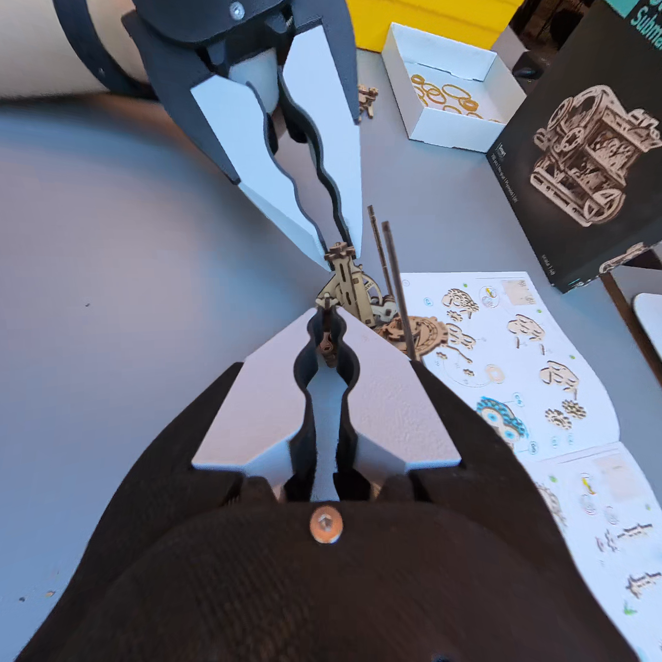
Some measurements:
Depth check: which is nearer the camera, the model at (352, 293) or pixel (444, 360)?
The model at (352, 293).
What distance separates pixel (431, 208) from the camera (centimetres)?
Roughly 27.4 cm.
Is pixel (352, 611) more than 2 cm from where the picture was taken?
Yes.
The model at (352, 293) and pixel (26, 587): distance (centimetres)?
Roughly 19.2 cm.
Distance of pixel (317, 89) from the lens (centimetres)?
Roughly 13.0 cm.
